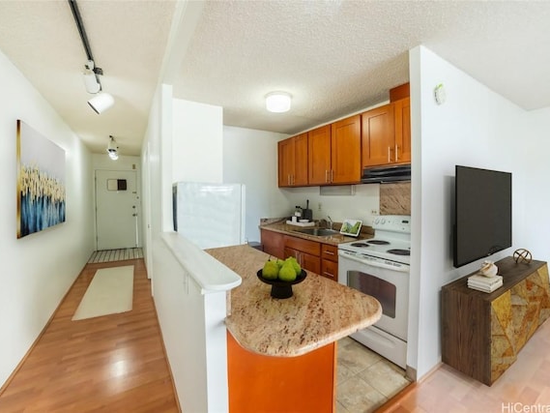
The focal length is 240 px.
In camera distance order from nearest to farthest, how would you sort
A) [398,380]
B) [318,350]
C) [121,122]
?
[318,350] → [398,380] → [121,122]

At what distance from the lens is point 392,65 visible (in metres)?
1.89

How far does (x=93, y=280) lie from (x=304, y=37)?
4.37 meters

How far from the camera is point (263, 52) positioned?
1.67m

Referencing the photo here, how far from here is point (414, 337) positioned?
1.72m

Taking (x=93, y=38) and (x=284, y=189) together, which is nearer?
(x=93, y=38)

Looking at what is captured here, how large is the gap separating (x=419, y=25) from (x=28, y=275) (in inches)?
137

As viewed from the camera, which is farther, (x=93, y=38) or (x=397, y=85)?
(x=397, y=85)

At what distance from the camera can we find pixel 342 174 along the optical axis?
2.80 metres

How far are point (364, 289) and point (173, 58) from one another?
92.0 inches

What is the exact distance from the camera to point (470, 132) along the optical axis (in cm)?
205

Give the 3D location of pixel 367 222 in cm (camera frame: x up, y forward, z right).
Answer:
(-20, 291, 111)

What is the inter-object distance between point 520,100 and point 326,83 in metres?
2.18

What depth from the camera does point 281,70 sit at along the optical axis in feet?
6.30

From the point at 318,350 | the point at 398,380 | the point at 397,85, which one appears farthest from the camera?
the point at 397,85

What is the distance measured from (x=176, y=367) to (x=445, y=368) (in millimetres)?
1996

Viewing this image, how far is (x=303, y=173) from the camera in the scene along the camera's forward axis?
3391 mm

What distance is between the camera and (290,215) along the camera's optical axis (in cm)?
409

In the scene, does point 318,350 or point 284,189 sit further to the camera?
point 284,189

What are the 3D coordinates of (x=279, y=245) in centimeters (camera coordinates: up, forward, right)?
(-53, 329, 6)

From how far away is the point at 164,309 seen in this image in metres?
2.02

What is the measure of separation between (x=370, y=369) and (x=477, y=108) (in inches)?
92.7

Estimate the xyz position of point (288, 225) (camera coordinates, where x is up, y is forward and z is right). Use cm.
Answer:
(-29, 361, 20)
